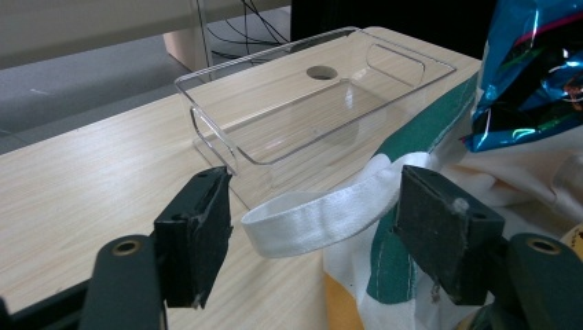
Does the camera see point (470, 245) at a greater distance than point (83, 90)? (Y/N) -> N
Can you see whether point (319, 80) or point (217, 257) is farther from the camera? -> point (319, 80)
What depth does the camera see point (143, 17) at? -> 52 inches
Of the two, point (481, 268) and point (226, 179), which one is farther back? -> point (226, 179)
Let me check the distance from point (481, 268) to point (319, 80). -> 16 inches
Between point (143, 17) and point (83, 90), what's the distance? -> 25 inches
